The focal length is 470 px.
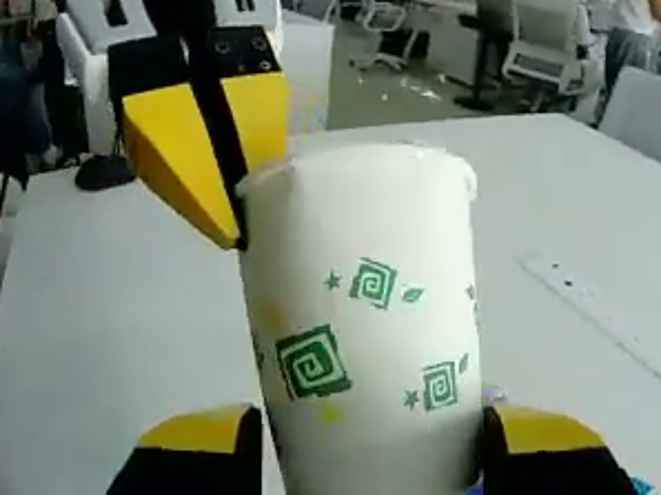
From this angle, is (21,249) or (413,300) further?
(21,249)

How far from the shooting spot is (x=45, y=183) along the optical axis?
64.9cm

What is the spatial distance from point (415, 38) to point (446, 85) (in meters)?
0.965

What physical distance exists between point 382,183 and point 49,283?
49.8 centimetres

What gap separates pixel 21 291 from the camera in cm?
44.6

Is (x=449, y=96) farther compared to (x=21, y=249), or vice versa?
(x=449, y=96)

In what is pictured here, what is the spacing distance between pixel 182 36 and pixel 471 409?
141 mm

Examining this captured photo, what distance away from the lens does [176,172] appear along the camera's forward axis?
0.114m

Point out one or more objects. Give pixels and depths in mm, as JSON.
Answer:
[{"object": "white paper cup", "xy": [356, 327], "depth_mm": 97}, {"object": "long white power strip", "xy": [622, 338], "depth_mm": 442}]

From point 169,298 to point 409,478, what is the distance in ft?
1.384

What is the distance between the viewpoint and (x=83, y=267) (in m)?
0.496

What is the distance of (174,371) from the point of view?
0.395 metres

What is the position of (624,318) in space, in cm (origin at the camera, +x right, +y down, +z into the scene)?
(34.3, 9.2, 47.1)

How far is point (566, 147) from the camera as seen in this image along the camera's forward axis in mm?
923

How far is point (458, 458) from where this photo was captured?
0.097m

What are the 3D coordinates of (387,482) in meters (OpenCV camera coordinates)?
(0.012, 0.053, 0.095)

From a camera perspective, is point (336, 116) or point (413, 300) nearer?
point (413, 300)

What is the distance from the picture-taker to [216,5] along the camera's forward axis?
13.3 centimetres
